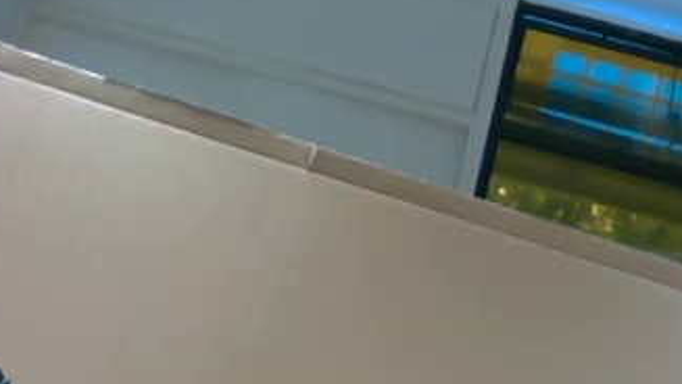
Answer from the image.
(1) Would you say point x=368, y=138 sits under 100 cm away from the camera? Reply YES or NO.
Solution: NO
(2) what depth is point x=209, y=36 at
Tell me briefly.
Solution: 268 cm or so.
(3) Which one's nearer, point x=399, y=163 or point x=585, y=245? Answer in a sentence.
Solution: That would be point x=585, y=245.
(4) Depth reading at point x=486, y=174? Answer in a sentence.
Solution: It's roughly 266 cm from the lens.
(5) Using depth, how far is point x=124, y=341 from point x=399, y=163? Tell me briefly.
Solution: Around 190 cm, point to point.
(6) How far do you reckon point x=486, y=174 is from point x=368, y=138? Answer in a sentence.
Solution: The distance is about 49 cm.
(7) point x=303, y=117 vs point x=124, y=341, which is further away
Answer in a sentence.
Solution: Point x=303, y=117 sits farther back.
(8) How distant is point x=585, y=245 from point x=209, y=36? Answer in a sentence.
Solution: That's roughly 212 cm.
